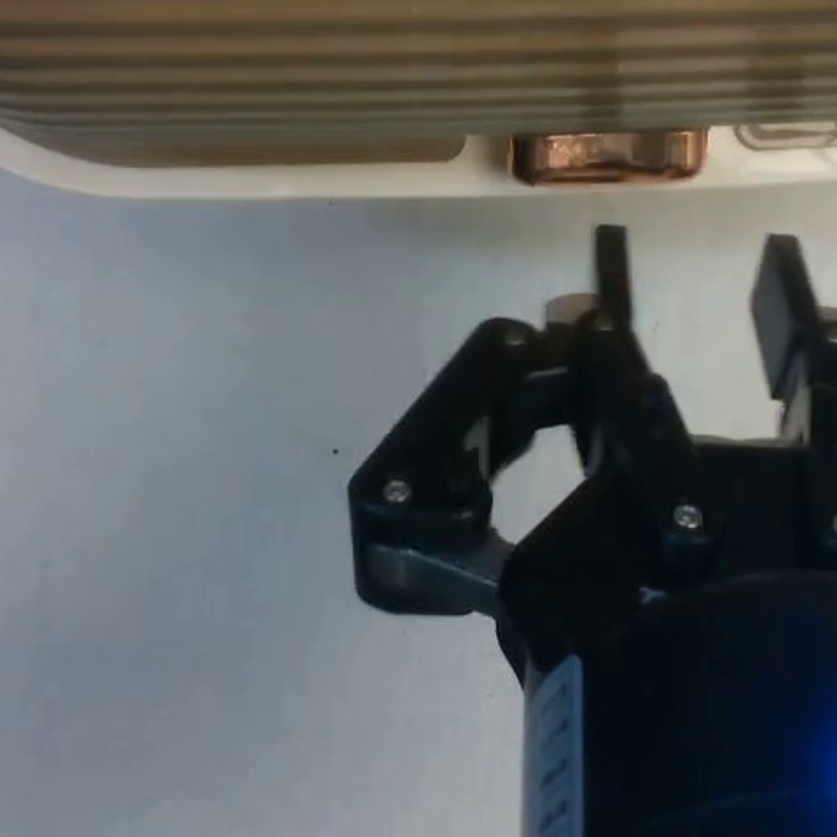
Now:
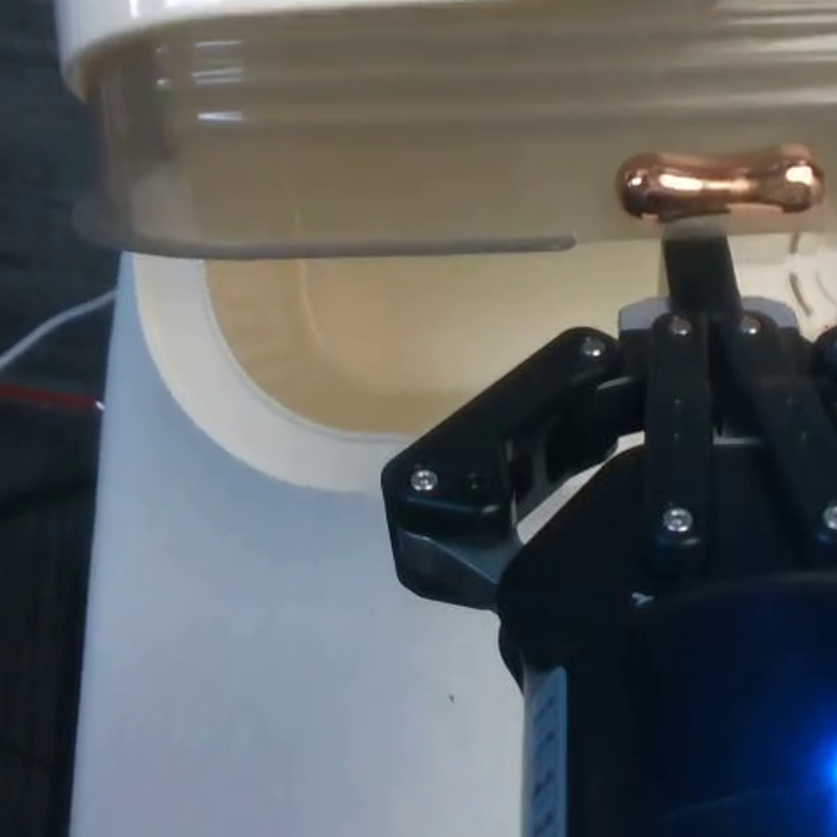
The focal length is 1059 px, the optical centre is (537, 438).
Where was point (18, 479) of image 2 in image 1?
out of view
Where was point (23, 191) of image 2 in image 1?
out of view
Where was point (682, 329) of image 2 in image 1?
moved
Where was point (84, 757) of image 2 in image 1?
out of view
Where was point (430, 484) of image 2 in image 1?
moved
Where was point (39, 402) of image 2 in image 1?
out of view
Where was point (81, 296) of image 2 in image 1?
out of view
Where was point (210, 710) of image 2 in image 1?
[39, 468]
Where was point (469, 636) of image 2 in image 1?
[354, 382]
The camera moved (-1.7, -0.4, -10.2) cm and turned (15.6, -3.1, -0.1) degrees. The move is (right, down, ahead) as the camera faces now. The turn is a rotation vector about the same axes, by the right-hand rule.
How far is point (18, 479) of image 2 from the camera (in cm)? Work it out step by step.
Same point in image 1: out of view, so can't triangulate
Estimated depth ≈ 133.9 cm
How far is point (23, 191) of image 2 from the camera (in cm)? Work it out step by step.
Same point in image 1: out of view, so can't triangulate
Estimated depth ≈ 130.7 cm
